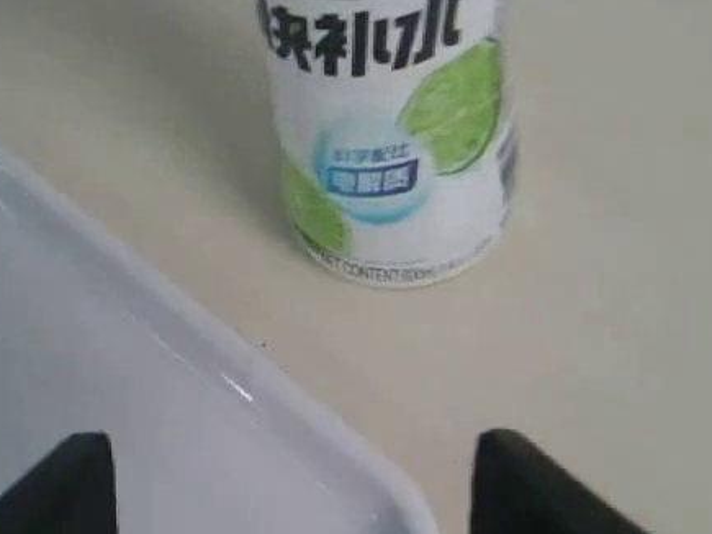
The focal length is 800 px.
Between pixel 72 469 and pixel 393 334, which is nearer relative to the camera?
pixel 72 469

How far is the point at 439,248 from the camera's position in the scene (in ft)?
0.746

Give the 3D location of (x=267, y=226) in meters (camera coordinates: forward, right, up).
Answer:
(0.271, -0.030, 0.014)

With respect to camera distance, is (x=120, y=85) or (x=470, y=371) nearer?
(x=470, y=371)

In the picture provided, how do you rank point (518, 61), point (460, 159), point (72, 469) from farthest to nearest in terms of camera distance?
point (518, 61)
point (460, 159)
point (72, 469)

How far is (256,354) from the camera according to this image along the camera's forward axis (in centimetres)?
23.7

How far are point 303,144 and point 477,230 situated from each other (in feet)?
0.187

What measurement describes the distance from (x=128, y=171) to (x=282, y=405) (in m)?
0.117

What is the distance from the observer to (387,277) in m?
0.238

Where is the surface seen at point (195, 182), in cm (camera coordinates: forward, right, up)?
(28.6, -5.8, 3.0)

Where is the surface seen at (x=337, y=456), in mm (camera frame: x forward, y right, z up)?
(220, -5, -51)

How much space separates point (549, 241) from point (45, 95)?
0.204 meters

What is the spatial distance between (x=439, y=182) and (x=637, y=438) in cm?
8.6

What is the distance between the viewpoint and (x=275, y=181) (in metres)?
0.281

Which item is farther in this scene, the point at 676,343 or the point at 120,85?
the point at 120,85

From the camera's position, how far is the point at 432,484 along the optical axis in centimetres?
21.9

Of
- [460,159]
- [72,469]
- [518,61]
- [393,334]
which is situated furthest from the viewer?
[518,61]

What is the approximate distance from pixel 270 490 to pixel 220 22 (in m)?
0.199

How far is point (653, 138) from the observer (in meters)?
0.274

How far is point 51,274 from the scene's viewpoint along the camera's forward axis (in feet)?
0.872

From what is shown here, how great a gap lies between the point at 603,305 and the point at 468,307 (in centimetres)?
3.8

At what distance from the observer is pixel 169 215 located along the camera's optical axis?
28.0 centimetres

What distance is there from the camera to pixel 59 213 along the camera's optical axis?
276 mm
